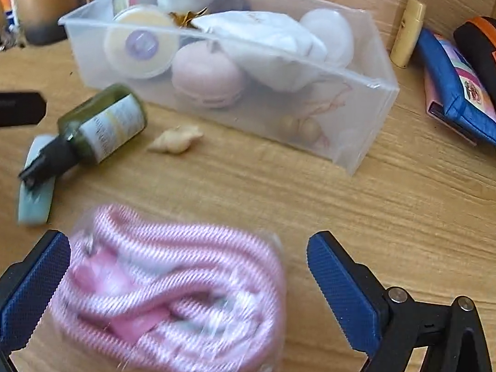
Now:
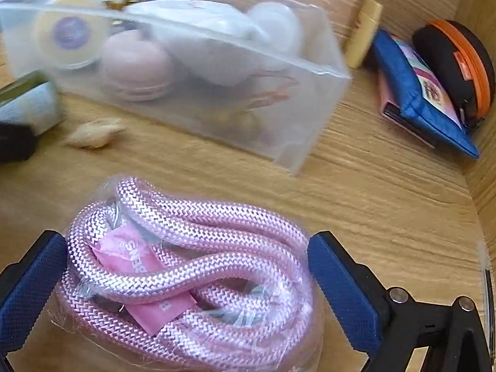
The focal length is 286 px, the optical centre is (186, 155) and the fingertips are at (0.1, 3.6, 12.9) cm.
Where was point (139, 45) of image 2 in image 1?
[209, 58]
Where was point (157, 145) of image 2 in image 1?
[232, 149]
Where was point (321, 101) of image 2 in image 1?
[374, 109]
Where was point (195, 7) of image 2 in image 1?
[256, 19]
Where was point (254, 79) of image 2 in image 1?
[313, 86]
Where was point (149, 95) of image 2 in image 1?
[220, 102]
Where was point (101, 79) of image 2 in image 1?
[173, 88]
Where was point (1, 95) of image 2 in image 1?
[87, 109]
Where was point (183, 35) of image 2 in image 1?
[251, 51]
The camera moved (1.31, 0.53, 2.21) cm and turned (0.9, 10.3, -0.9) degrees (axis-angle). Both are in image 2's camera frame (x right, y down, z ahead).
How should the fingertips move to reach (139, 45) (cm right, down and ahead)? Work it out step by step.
Same point in image 1: (209, 58)
Lens distortion: too large to triangulate
Estimated depth ≈ 15.5 cm
Right of the camera ≈ -2.7 cm
Down from the camera ≈ -6.4 cm
From the fingertips = (right, down, depth) - fingertips = (-2.7, -6.4, 15.5) - (0.1, 3.6, 12.9) = (-2.8, -10.0, 2.6) cm
Would closing now pinch that exact spot? no
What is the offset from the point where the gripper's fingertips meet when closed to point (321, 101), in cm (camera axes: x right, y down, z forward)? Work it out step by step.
Same point in image 1: (374, 109)
Lens distortion: too large to triangulate
Estimated depth ≈ 13.7 cm
Right of the camera ≈ 7.1 cm
Down from the camera ≈ -2.9 cm
From the fingertips = (right, down, depth) - fingertips = (7.1, -2.9, 13.7) - (0.1, 3.6, 12.9) = (7.0, -6.5, 0.8) cm
Would closing now pinch that exact spot? no
